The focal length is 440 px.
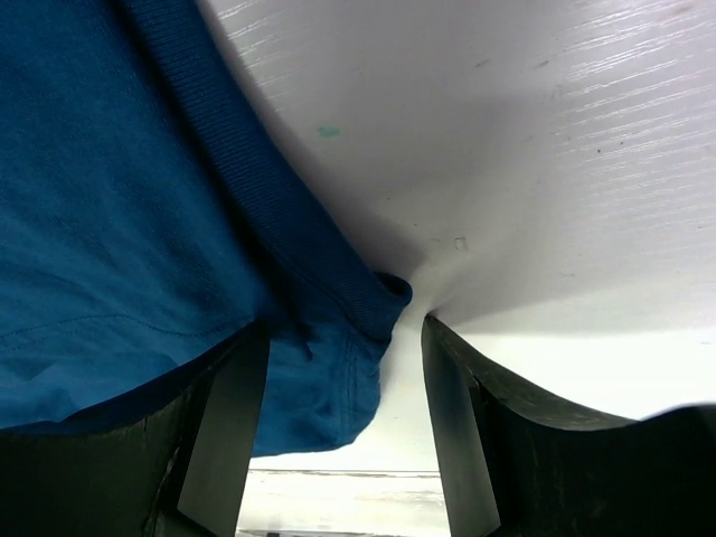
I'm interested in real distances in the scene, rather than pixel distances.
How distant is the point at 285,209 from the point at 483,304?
0.070 meters

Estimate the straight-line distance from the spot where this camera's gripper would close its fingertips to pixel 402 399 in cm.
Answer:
8.0

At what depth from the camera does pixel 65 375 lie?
7.78 inches

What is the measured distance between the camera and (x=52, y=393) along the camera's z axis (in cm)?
22.2

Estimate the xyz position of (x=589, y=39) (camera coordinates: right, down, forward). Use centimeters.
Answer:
(3.8, -3.8, 7.2)

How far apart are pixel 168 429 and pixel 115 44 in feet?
0.215

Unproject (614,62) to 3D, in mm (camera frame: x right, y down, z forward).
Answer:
(44, -36, 75)

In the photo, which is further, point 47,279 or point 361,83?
point 47,279

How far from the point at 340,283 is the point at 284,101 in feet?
0.171

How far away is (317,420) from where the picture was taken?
8.48 inches

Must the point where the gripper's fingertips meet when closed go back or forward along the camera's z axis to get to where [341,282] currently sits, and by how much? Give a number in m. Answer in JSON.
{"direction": "back", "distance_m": 0.026}

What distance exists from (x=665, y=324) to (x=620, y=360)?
2.7 cm

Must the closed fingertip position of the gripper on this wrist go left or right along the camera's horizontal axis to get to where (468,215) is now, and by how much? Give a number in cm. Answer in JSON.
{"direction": "right", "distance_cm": 3.2}

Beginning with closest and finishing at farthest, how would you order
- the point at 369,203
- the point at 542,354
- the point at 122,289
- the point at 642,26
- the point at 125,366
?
the point at 642,26 < the point at 369,203 < the point at 122,289 < the point at 542,354 < the point at 125,366

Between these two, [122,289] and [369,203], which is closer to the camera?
[369,203]

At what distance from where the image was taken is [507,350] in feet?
0.529

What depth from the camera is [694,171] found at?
0.298 feet

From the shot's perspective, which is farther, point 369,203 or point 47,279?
point 47,279

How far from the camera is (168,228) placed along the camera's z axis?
11.3cm

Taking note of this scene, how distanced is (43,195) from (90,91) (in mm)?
37

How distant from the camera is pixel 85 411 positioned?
7.9 centimetres

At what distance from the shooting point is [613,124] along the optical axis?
8.4 cm

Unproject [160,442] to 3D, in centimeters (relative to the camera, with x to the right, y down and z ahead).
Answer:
(-3.2, 2.7, 7.0)

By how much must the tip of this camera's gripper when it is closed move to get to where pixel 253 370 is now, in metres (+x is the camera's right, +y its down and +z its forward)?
(-0.026, 0.009, -0.021)

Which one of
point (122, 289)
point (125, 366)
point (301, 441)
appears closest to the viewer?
point (122, 289)

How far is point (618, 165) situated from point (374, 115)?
52 mm

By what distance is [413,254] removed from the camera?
0.123 meters
